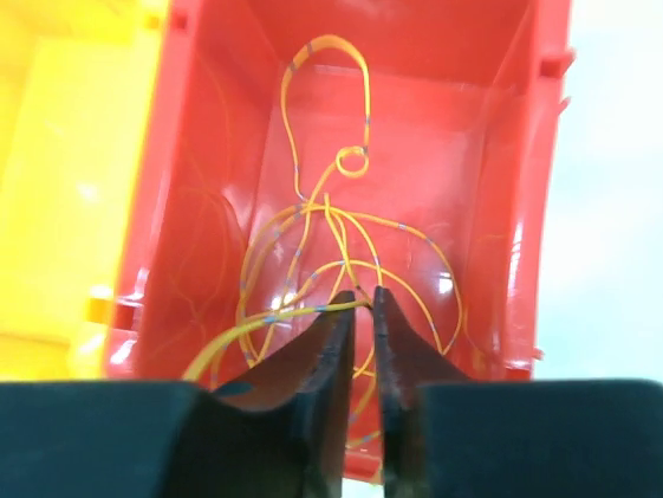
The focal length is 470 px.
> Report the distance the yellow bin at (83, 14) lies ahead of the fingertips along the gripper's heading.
12.5 centimetres
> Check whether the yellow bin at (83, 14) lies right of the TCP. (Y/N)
N
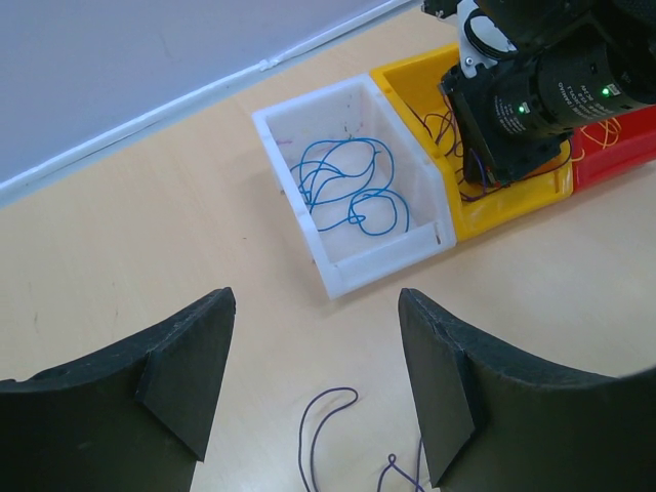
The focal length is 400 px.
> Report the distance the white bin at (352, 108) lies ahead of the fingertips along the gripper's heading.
28.1 centimetres
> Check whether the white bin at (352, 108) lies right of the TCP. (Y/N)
Y
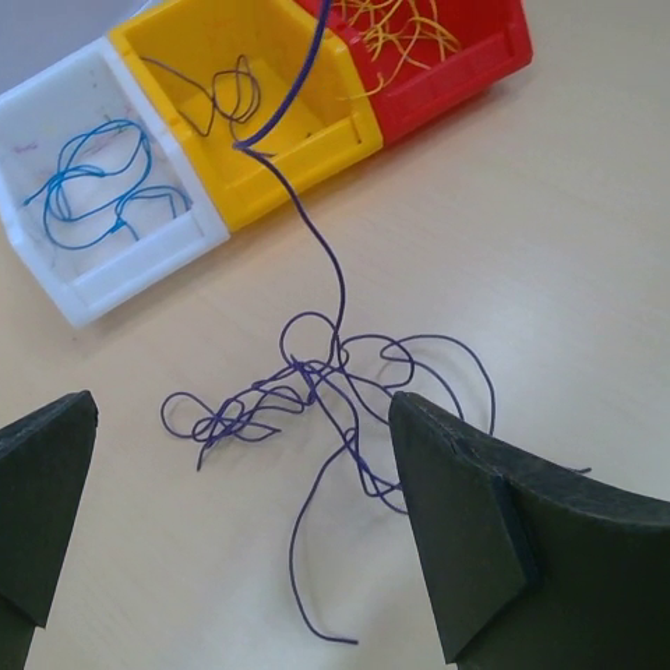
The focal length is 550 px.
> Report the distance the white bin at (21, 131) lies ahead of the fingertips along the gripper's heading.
30.5 centimetres
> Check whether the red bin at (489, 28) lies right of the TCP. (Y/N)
Y
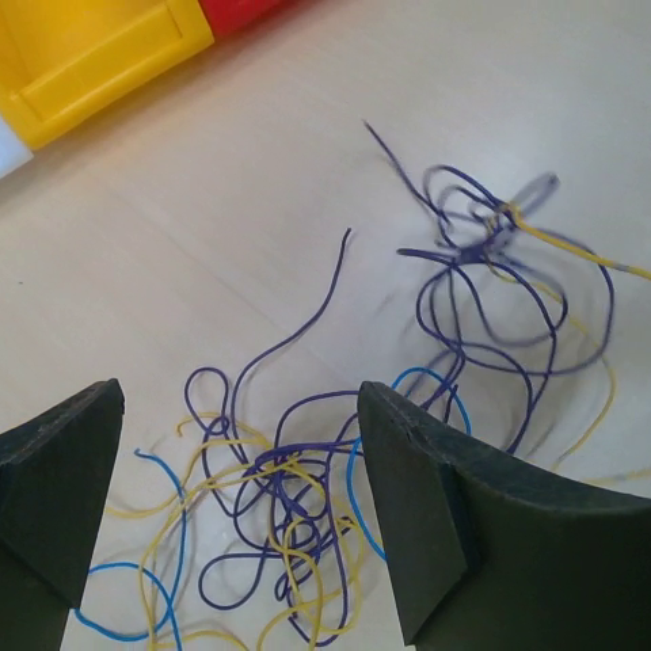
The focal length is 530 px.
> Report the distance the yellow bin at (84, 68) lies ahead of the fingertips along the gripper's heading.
20.5 centimetres
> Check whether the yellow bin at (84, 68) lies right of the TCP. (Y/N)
N
